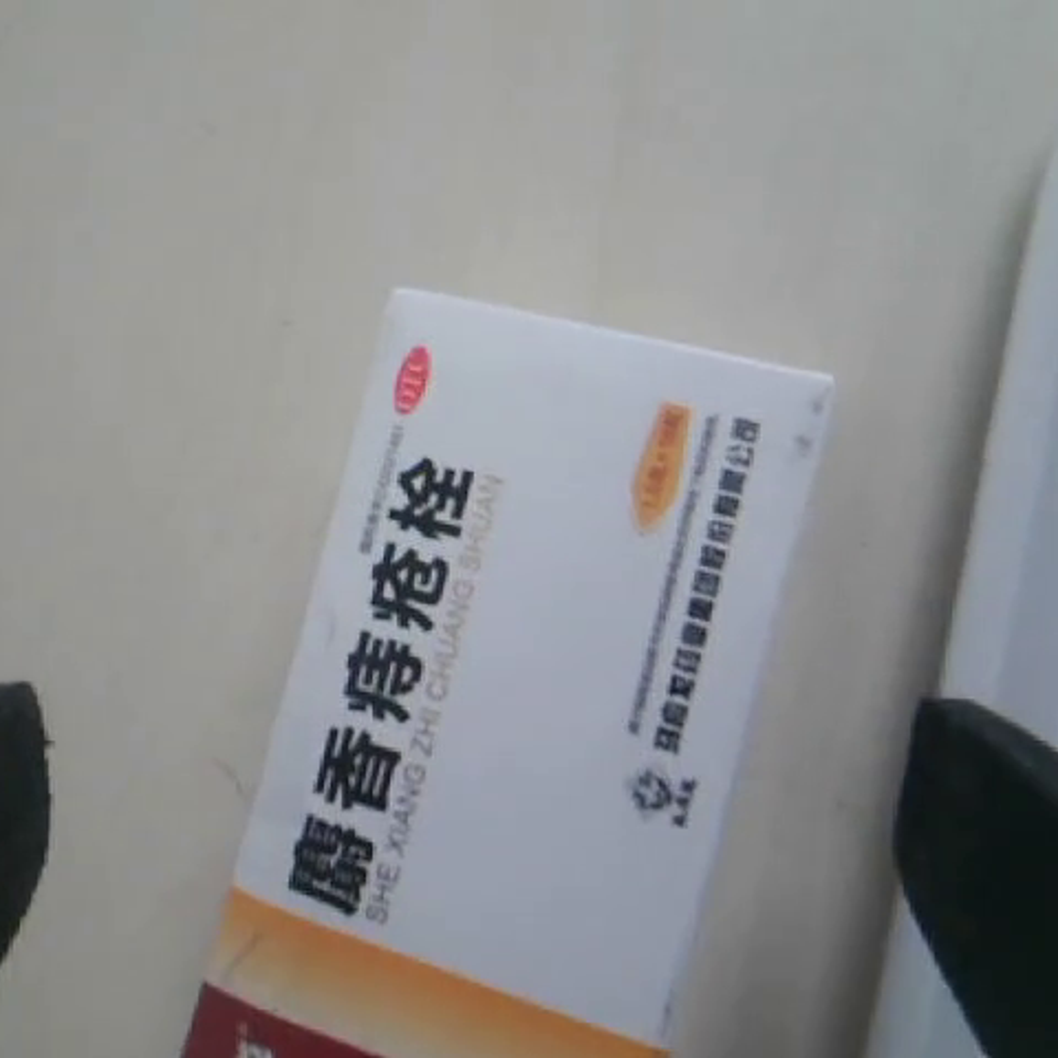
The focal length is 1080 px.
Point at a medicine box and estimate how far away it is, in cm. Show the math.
Position in the image: (525, 730)
Endpoints: (294, 662), (734, 775)
Apparent span = sqrt((734 - 294)**2 + (775 - 662)**2) = 454 px
Real span ~ 5.4 cm
Depth = focal length * real span / apparent span = 1080 * 5.4 / 454 = 12.8 cm
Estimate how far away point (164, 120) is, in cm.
19.3
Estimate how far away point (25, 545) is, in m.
0.190
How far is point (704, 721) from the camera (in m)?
0.124
